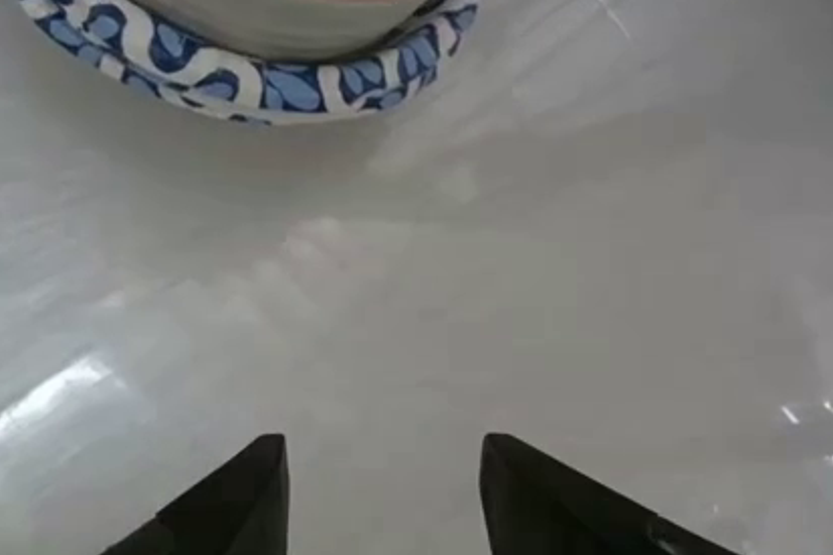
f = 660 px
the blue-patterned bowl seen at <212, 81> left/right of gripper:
left
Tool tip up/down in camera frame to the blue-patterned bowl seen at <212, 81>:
up
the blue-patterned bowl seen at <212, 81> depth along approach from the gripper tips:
119 millimetres
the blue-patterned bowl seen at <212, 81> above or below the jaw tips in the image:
above
